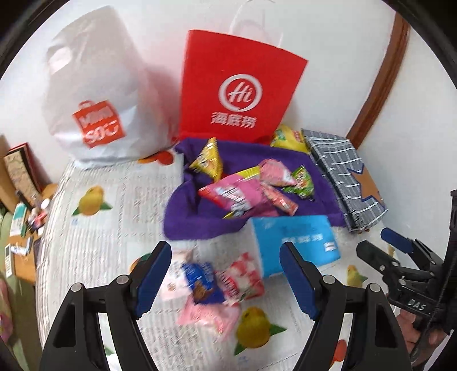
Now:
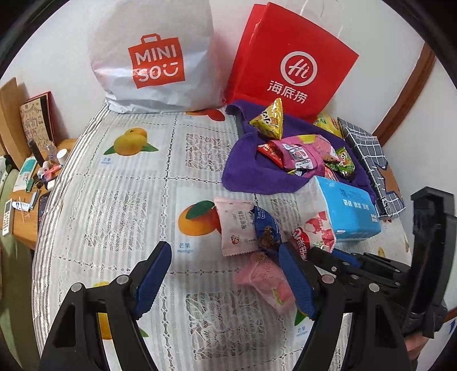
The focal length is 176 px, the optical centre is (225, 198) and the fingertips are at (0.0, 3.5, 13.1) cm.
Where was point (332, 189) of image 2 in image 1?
[267, 231]
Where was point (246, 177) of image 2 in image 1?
[181, 228]
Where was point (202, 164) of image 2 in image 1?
[148, 217]
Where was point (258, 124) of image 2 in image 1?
[197, 167]
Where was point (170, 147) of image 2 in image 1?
[122, 204]
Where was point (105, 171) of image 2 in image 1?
[74, 231]
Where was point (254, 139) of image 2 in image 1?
[188, 189]
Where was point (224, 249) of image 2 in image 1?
[164, 294]
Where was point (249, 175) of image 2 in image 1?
[185, 226]
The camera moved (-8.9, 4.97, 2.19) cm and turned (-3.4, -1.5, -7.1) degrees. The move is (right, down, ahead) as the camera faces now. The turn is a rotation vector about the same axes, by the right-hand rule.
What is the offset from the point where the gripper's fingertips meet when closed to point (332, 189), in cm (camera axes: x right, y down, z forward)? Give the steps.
Same point in image 1: (267, 231)
Lens distortion: too large to triangulate
Depth by eye ≈ 21.3 cm
Right of the camera ≈ 14.9 cm
Down from the camera ≈ -1.2 cm
From the fingertips = (right, down, depth) - fingertips = (14.9, -1.2, 21.3) - (0.0, 3.5, 13.1) = (14.9, -4.7, 8.2) cm
If I closed now, would that point be between the fingertips? no
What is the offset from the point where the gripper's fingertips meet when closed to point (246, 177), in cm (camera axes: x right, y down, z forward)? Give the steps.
Same point in image 1: (181, 228)
Lens distortion: small
Without the rotation = (181, 228) rotated by (3.4, 1.5, 7.1) degrees = (183, 212)
Parallax in x = 183 - 246 = -63 px
Pixels from centre = 183 - 225 = -42 px
Depth = (focal length * move right - pixels from centre * move ahead) / parallax = (176 * (-8.9) - (-42) * 2.19) / (-63) = (-1566.4 - (-91.98)) / (-63) = -1474.42 / (-63) = 23.4 cm
Right of the camera = (x - centre x) * depth / focal length = (246 - 225) * 23.4 / 176 = 2.8 cm
Down from the camera = (y - centre y) * depth / focal length = (177 - 198) * 23.4 / 176 = -2.8 cm
From the fingertips = (right, down, depth) - fingertips = (2.8, -2.8, 23.4) - (0.0, 3.5, 13.1) = (2.8, -6.3, 10.3) cm
If I closed now, would that point be between the fingertips? no
